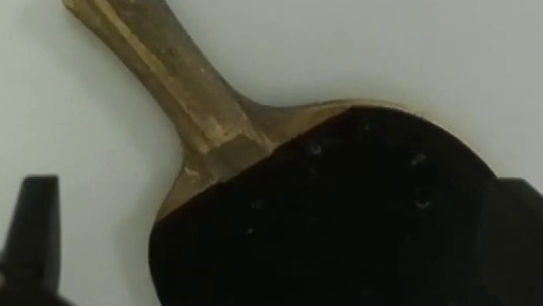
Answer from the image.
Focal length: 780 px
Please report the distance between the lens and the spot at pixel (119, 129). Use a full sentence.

The spot at pixel (119, 129) is at a depth of 320 millimetres.

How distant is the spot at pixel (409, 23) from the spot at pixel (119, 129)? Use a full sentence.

distance from the spot at pixel (119, 129) to the spot at pixel (409, 23) is roughly 121 millimetres

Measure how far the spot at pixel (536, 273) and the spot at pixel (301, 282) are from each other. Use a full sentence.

A straight line from the spot at pixel (536, 273) to the spot at pixel (301, 282) would be 206 millimetres long.

